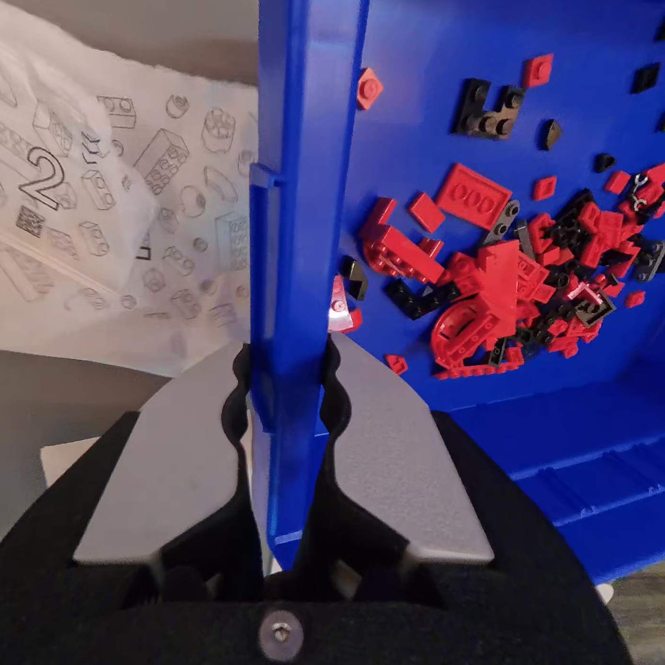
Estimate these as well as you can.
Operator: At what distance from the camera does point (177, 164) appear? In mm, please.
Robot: It's 171 mm away.
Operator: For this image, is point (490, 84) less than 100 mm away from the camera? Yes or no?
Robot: no
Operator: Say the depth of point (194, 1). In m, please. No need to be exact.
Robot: Roughly 0.16 m from the viewpoint.
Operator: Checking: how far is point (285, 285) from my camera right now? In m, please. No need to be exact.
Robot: The camera is 0.11 m from point (285, 285).
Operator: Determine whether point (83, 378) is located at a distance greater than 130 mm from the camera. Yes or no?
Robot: yes
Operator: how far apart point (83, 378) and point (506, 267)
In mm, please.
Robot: That's roughly 235 mm.
